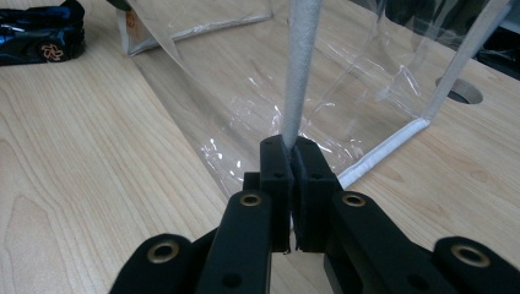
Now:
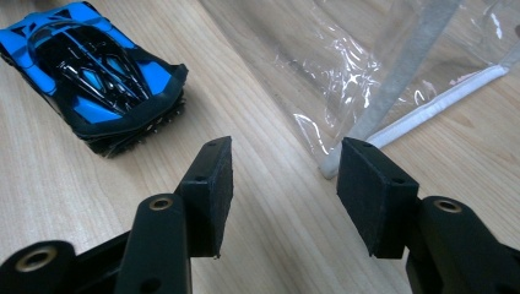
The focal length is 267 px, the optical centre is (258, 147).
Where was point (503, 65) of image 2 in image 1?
[424, 117]
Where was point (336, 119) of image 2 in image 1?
hidden
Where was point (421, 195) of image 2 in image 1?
hidden
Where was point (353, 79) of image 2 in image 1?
hidden
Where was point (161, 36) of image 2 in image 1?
[102, 114]
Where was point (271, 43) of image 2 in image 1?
[211, 113]
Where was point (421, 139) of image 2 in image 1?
hidden
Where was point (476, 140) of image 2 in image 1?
[407, 194]
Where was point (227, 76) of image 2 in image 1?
[165, 151]
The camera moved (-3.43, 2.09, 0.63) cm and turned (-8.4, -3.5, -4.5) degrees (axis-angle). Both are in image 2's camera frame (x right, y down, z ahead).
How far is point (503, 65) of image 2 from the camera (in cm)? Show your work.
Match in image 1: (424, 117)
Lens distortion: small
Without the rotation = (424, 117) rotated by (8.4, 3.5, 4.5) degrees = (456, 89)
Shift in x = 456 - 503 = -47 px
Pixels from centre = 456 - 258 = 198 px
Depth = (focal length * move right - pixels from centre * move ahead) / shift = (267 * (-3.43) - 198 * 0.63) / (-47) = (-915.81 - 124.74) / (-47) = -1040.55 / (-47) = 22.1 cm
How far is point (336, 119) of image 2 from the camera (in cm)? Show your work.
Match in image 1: hidden, so can't triangulate
Depth: about 18.7 cm
